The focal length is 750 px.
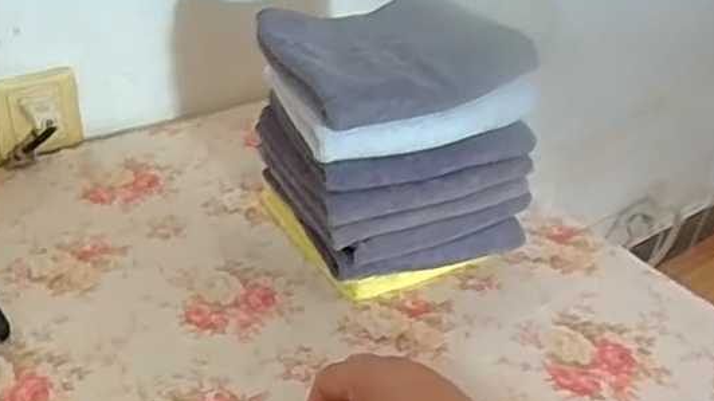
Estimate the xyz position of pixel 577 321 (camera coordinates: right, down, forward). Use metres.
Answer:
(0.177, 0.097, 0.610)

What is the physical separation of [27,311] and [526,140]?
1.360ft

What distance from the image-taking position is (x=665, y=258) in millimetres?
1689

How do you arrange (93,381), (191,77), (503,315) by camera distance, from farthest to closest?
1. (191,77)
2. (503,315)
3. (93,381)

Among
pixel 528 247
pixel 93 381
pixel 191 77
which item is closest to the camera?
pixel 93 381

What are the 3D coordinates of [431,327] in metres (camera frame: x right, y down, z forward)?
(0.058, 0.100, 0.589)

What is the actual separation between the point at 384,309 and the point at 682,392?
226mm

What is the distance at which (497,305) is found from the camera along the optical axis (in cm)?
62.0

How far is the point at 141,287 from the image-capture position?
59.6 cm

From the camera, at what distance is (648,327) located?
2.000ft

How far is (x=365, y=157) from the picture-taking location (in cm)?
55.1

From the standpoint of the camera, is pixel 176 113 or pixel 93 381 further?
pixel 176 113

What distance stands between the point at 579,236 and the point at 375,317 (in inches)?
8.88

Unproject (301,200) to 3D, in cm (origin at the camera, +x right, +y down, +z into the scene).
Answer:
(-4.5, 0.0, 60.7)

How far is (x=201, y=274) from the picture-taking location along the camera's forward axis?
61.9 centimetres

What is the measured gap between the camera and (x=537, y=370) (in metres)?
0.561

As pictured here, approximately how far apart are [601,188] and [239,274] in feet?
3.789

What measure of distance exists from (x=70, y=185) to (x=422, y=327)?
0.371 metres

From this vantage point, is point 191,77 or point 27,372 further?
point 191,77

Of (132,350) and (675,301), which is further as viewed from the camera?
(675,301)

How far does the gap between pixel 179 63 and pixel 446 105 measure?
357 mm

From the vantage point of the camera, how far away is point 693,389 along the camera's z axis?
0.556m

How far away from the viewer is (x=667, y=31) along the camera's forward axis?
1.609 metres
